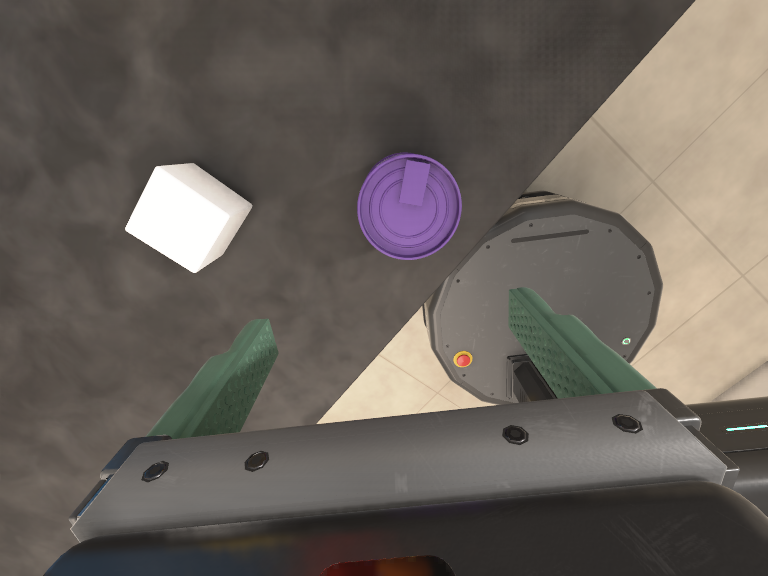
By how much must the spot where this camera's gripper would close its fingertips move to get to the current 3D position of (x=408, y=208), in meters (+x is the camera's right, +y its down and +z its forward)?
(0.012, -0.064, 0.044)

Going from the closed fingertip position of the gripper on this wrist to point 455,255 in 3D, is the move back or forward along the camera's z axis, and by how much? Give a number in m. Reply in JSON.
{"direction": "forward", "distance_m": 0.113}

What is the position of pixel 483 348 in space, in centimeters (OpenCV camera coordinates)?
(24.6, 15.0, 85.6)

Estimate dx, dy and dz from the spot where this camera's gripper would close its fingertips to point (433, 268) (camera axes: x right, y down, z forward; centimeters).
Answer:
(3.8, -3.2, 11.7)

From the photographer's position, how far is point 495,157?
0.25m

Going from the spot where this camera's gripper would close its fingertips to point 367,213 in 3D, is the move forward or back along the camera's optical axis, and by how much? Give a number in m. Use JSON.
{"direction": "forward", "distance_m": 0.045}

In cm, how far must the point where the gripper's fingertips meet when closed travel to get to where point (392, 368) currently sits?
104.6

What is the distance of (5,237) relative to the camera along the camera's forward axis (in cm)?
26.9

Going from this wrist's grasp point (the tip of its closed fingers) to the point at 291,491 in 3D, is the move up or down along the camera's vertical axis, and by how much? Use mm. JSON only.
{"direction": "down", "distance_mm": 20}

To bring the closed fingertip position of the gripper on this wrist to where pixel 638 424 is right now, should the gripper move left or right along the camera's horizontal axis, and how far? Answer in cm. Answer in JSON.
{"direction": "right", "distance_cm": 4.5}

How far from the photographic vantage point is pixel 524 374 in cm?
82.2

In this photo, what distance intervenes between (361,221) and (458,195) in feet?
0.19

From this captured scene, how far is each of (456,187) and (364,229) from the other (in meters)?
0.06

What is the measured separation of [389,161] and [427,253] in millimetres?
59

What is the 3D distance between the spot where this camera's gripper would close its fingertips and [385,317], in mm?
134

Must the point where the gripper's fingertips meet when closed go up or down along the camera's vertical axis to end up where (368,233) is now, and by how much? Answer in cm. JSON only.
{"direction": "up", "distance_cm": 5.0}

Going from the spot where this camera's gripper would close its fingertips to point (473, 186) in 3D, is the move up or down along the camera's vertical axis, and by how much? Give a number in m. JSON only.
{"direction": "up", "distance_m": 0.091}

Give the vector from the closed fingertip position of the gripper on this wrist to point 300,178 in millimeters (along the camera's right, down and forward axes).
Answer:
(-64, -96, 90)

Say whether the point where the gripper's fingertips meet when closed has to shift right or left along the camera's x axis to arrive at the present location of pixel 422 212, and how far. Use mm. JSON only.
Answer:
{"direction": "right", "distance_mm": 21}

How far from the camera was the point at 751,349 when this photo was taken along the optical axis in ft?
3.79
